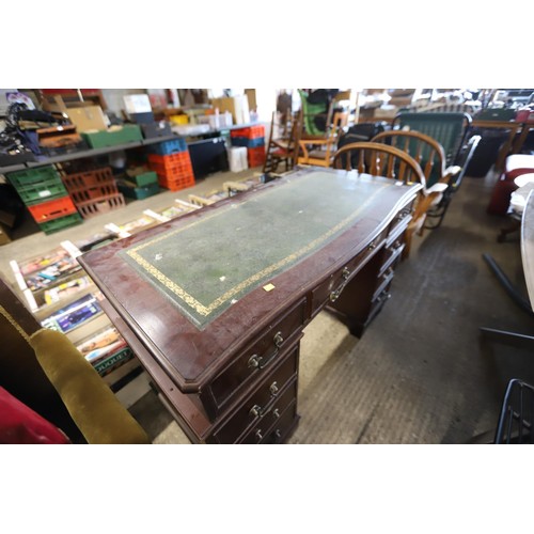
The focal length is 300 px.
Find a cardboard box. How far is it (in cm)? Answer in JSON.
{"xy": [87, 119], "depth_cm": 291.9}
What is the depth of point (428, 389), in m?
1.601
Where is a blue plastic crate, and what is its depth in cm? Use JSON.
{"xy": [169, 146], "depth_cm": 341.6}
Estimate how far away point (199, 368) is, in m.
0.893
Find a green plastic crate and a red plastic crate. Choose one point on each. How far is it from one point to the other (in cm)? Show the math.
Green plastic crate: pixel (113, 137), depth ≈ 292.7 cm
Red plastic crate: pixel (88, 178), depth ≈ 302.2 cm
Difference across the image ≈ 48.7 cm
Depth difference = 302.2 - 292.7 = 9.5 cm
Distance = √(difference across the image² + depth difference²) = √(48.7² + 9.5²) = 49.6 cm
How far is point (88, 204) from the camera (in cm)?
305.0
